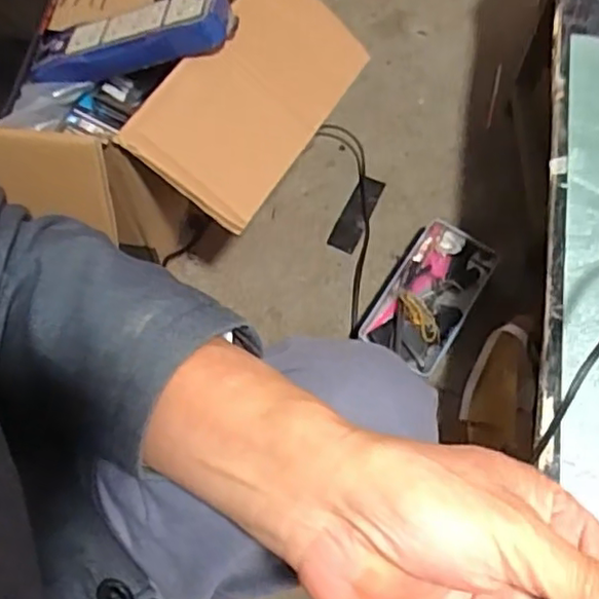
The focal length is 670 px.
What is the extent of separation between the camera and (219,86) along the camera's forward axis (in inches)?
23.84

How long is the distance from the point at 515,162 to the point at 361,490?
27.54 inches

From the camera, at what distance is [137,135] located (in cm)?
56.7

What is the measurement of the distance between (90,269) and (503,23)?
860 mm

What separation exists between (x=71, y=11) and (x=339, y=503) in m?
0.575

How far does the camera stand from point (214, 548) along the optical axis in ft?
1.113

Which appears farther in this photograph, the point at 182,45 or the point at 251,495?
the point at 182,45

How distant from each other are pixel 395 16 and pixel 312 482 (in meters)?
0.910

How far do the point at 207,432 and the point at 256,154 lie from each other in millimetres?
379

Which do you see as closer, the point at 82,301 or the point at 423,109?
the point at 82,301

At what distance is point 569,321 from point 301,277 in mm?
374

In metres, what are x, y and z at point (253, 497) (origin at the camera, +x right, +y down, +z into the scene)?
(-0.018, 0.079, 0.269)

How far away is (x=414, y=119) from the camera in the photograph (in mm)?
927

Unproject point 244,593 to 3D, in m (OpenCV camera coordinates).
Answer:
(-0.034, 0.179, 0.414)

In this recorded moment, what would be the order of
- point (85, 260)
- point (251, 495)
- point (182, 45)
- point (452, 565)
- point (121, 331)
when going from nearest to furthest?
point (452, 565), point (251, 495), point (121, 331), point (85, 260), point (182, 45)

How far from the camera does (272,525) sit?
0.865 ft

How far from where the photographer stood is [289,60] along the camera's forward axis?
63.1cm

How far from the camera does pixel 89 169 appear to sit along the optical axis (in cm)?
57.0

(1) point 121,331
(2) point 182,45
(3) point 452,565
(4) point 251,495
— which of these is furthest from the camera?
(2) point 182,45

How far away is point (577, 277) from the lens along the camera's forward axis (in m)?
0.533

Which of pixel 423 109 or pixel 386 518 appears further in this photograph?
pixel 423 109

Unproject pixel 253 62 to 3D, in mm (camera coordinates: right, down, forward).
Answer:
(-43, -219, 615)

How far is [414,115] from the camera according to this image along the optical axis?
93.2cm
